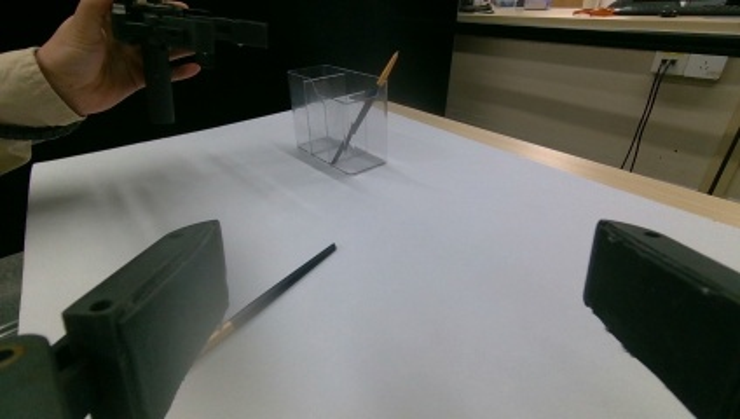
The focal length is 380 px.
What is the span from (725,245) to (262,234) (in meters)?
0.39

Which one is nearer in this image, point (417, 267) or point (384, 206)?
point (417, 267)

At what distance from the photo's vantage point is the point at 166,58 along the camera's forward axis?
14.50 inches

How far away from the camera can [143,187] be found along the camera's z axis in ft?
1.43

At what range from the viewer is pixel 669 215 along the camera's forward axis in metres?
0.35

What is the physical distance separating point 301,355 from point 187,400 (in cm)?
6.5

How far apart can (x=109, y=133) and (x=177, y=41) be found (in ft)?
2.10

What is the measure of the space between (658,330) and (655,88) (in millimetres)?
1502

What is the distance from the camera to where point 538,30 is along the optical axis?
54.04 inches

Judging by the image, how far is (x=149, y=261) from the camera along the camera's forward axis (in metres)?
0.07

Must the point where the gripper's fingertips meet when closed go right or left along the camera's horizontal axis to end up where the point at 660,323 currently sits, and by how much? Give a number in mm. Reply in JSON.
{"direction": "right", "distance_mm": 48}

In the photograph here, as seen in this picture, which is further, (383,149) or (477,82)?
(477,82)

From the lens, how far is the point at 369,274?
0.951ft

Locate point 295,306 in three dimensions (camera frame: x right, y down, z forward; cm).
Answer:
(-5.1, 6.8, 26.4)

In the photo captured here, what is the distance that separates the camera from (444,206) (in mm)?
373

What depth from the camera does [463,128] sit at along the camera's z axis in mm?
608

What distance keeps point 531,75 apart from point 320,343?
1.55m

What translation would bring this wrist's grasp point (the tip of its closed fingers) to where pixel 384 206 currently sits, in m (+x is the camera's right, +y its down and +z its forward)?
(0.006, -0.009, 0.264)

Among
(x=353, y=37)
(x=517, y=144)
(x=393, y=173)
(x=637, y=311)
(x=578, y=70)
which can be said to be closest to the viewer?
(x=637, y=311)

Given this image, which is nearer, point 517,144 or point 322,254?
point 322,254

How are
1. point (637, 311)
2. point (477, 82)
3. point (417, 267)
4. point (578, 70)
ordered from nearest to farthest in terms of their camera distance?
point (637, 311) < point (417, 267) < point (578, 70) < point (477, 82)

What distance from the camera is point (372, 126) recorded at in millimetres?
427

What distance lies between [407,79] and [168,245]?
4.135 ft

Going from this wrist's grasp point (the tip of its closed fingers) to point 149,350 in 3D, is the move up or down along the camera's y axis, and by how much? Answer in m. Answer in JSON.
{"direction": "down", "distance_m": 0.017}

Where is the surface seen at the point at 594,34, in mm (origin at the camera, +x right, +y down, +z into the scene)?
(723, -563, 1210)

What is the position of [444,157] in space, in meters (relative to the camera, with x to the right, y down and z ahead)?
(0.093, -0.063, 0.472)

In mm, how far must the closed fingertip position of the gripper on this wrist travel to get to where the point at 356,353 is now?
142
